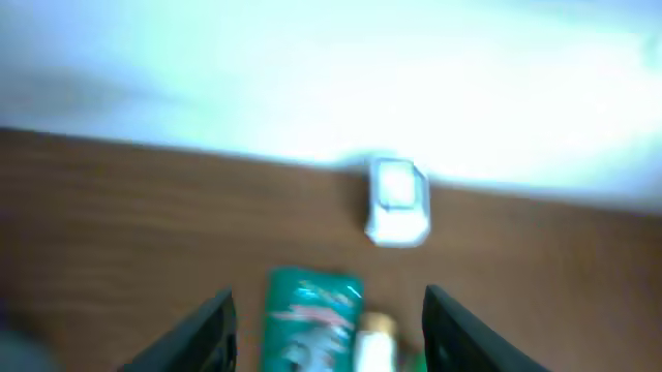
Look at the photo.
If I want the fingers aimed exactly at the gold cap, how do I shift them without going forward? [inches] Format: JSON Count right and up as positive. -> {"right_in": 2.6, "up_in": -12.3}
the pale green packet less than 8.5 inches from the end effector fingertips
Format: JSON -> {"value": false}
Given the gripper's current pointing direction, how far ahead of the fingertips is the gold cap? [inches] Format: JSON -> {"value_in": 10.8}
